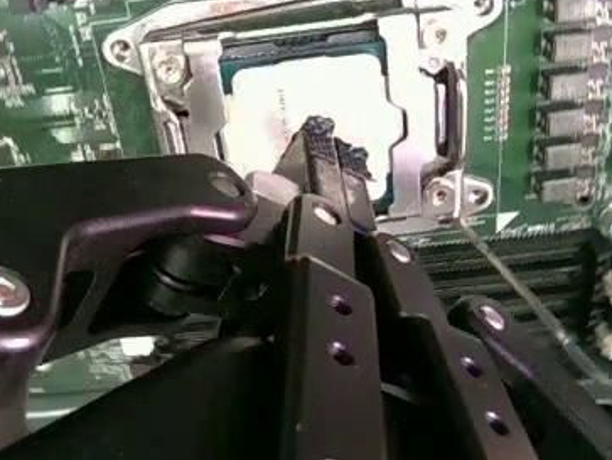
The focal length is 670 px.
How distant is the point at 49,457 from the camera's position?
0.061m

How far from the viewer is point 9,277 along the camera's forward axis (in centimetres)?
7.3

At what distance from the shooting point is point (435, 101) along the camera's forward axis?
17.9 cm

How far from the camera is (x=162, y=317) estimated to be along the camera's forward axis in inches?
4.17

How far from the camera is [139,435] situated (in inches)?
2.64

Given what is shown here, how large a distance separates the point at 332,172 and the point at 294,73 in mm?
37

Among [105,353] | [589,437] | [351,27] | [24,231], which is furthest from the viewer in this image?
[105,353]

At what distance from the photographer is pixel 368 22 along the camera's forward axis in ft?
0.549

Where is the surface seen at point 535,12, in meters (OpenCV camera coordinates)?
(0.059, -0.056, 0.173)

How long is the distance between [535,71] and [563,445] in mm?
111

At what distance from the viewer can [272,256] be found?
0.113m

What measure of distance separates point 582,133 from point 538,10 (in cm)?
3.8

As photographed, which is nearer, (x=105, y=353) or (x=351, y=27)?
(x=351, y=27)

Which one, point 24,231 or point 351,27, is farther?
point 351,27

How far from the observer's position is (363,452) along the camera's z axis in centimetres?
7.0

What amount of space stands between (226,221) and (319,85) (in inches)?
3.00

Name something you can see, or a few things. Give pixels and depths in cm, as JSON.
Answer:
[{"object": "cpu", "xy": [272, 91], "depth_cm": 17.2}]

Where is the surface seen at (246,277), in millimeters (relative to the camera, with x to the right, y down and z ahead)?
(-10, 8, 111)
